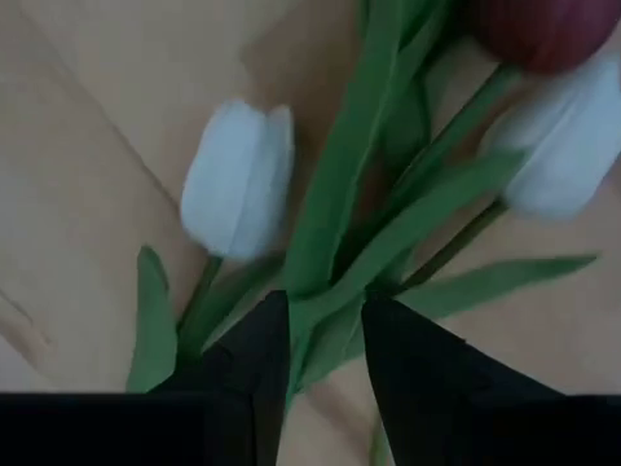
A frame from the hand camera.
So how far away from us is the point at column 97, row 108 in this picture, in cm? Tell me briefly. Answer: Its depth is about 13.6 centimeters.
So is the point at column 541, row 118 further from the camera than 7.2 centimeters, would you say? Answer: Yes.
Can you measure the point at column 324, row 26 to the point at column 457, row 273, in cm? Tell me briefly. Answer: About 9.4 centimeters, straight-line.
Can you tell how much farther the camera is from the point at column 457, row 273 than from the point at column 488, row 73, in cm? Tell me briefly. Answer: 2.3 centimeters more distance.
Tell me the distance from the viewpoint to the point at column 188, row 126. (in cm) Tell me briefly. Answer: Roughly 13.8 centimeters from the viewpoint.
